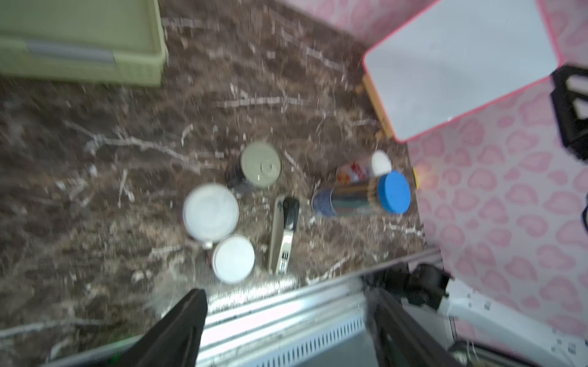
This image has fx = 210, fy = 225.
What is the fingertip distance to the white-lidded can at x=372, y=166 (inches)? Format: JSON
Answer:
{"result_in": 16.0}
